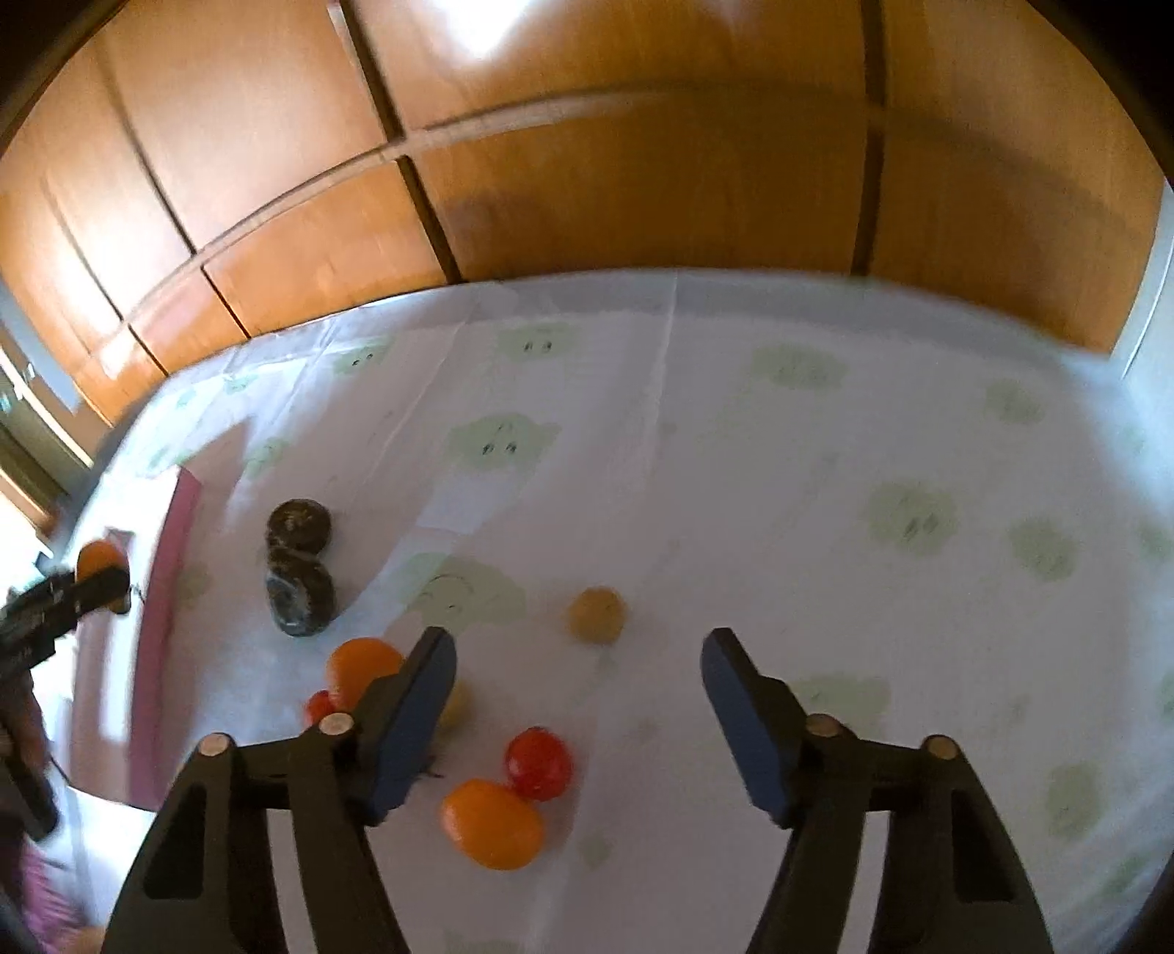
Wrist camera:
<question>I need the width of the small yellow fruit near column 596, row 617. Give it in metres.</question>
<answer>approximately 0.024 m</answer>
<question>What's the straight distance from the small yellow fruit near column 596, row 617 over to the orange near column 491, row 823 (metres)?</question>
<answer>approximately 0.092 m</answer>
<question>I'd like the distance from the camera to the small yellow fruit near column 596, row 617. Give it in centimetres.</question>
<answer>approximately 18.0 cm</answer>
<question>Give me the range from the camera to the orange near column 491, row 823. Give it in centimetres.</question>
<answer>approximately 12.9 cm</answer>
